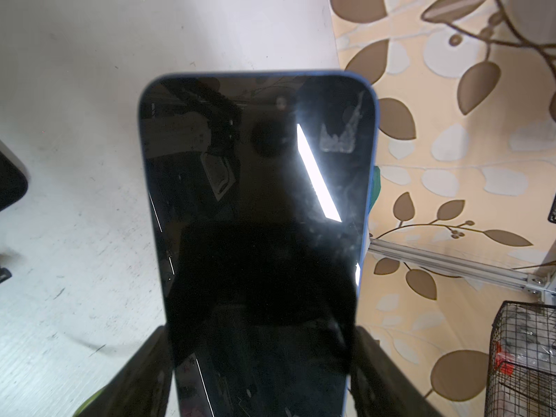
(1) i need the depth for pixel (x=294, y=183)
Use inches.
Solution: Around 3.1 in.
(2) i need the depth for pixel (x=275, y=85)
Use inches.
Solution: Around 2.8 in.
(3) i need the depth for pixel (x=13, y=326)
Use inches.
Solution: Around 5.7 in.
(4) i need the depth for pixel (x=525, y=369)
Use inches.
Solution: Around 17.1 in.
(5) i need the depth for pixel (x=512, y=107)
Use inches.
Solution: Around 16.4 in.
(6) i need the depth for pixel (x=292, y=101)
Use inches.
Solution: Around 2.8 in.
